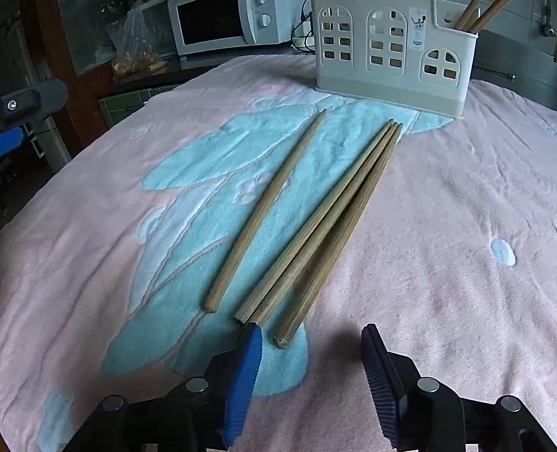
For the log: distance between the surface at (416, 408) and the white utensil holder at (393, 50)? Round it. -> Approximately 33 cm.
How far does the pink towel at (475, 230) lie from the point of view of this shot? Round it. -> I'd say 15 cm.
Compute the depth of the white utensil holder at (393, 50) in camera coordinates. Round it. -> Roughly 26 cm.
